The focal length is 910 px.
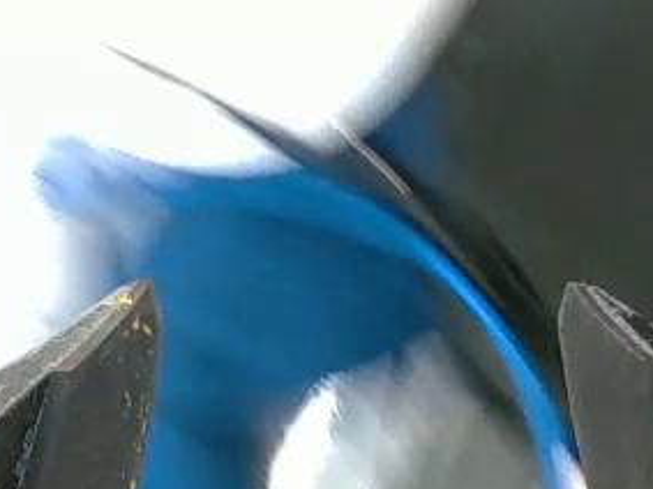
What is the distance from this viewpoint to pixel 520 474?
0.338 metres

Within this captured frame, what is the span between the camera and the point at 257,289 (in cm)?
32.4

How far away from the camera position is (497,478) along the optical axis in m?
0.342

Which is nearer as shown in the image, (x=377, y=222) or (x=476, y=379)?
(x=377, y=222)

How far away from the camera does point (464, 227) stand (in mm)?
295

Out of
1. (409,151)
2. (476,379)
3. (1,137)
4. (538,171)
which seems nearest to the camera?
(538,171)

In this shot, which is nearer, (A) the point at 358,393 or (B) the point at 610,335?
(B) the point at 610,335

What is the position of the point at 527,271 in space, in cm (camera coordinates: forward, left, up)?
(28.8, -6.4, -0.8)

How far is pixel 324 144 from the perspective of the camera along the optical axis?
0.974 feet

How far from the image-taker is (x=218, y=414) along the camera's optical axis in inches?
13.48

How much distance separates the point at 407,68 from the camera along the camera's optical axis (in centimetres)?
29.0

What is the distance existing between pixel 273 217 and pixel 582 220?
0.103 metres

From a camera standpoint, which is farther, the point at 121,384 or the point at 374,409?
the point at 374,409

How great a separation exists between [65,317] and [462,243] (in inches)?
7.10

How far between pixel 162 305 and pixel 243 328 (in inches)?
1.20

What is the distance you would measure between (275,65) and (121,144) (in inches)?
3.63

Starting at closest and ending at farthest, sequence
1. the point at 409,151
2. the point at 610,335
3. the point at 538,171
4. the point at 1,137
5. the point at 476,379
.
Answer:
the point at 610,335
the point at 538,171
the point at 409,151
the point at 476,379
the point at 1,137

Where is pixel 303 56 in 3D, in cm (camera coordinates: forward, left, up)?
(36.2, 0.9, 7.6)

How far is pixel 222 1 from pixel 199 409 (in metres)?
0.161

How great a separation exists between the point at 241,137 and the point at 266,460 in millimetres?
132

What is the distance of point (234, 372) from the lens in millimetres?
339

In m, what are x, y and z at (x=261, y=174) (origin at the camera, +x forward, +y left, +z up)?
(0.302, 0.021, 0.024)

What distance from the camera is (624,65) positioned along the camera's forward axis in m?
0.263
